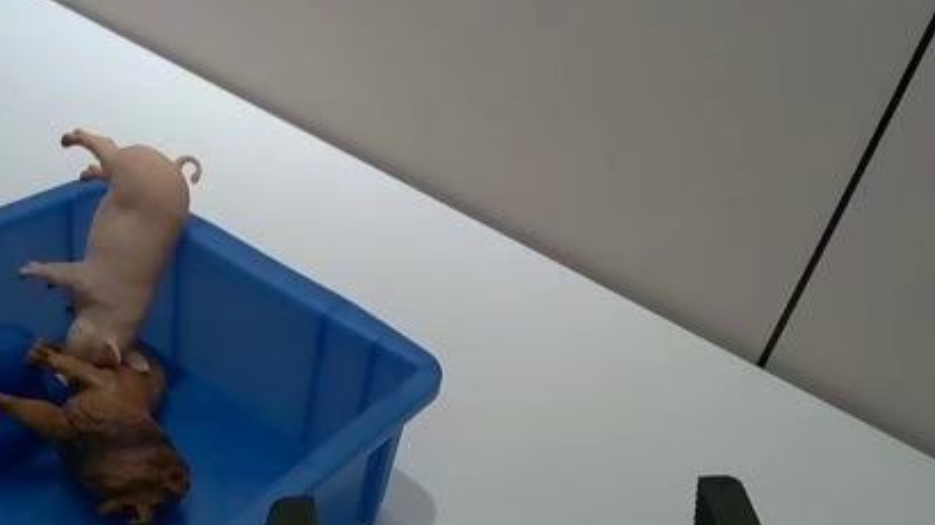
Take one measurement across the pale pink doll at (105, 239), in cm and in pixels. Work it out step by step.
Real size ≈ 8.1 cm
Edge pixels: (72, 349), (135, 144)
Size in pixels = √((135 − 72)² + (349 − 144)²) = 214 px
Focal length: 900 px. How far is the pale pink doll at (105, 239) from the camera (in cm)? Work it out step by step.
Depth = focal length × real size / size in pixels = 900 × 8.1 / 214 = 34.1 cm
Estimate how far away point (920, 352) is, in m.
0.47
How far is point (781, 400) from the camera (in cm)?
48.3
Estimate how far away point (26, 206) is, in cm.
34.8
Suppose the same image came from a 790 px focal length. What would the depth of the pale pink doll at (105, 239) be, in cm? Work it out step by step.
Depth = focal length × real size / size in pixels = 790 × 8.1 / 214 = 29.9 cm
